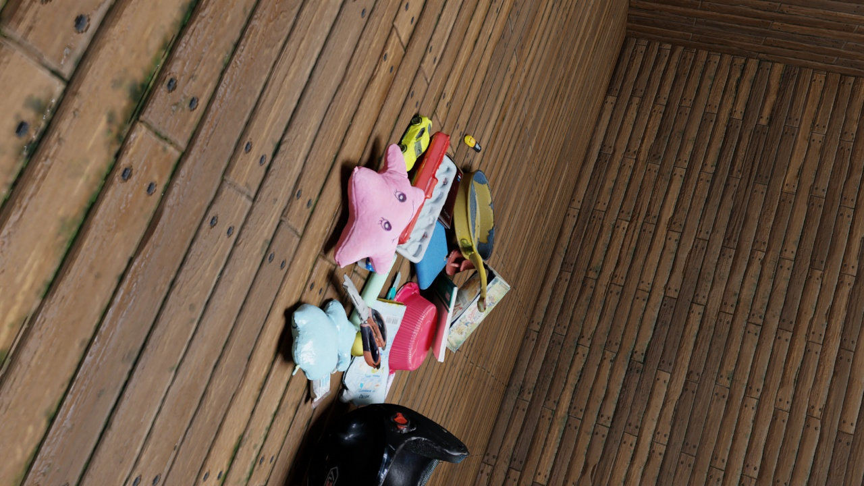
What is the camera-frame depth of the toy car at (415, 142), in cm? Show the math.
Edge pixels: (431, 121), (406, 168)
Physical size across the line of sight ≈ 8.7 cm
Apparent size = √((431 − 406)² + (168 − 121)²) = 53 px
Focal length ≈ 620 px
Distance = focal length × physical size ÷ apparent size = 620 × 8.7 ÷ 53 = 101.8 cm
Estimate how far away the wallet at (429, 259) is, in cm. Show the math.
Edge pixels: (446, 232), (418, 285)
Physical size across the line of sight ≈ 11.5 cm
Apparent size = √((446 − 418)² + (285 − 232)²) = 60 px
Distance = focal length × physical size ÷ apparent size = 620 × 11.5 ÷ 60 = 118.8 cm
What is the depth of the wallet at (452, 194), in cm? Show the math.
Edge pixels: (457, 165), (444, 226)
Physical size across the line of sight ≈ 11.9 cm
Apparent size = √((457 − 444)² + (226 − 165)²) = 62 px
Distance = focal length × physical size ÷ apparent size = 620 × 11.9 ÷ 62 = 119.0 cm
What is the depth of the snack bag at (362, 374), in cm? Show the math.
Edge pixels: (389, 300), (358, 406)
Physical size across the line of sight ≈ 19.1 cm
Apparent size = √((389 − 358)² + (406 − 300)²) = 110 px
Distance = focal length × physical size ÷ apparent size = 620 × 19.1 ÷ 110 = 107.7 cm
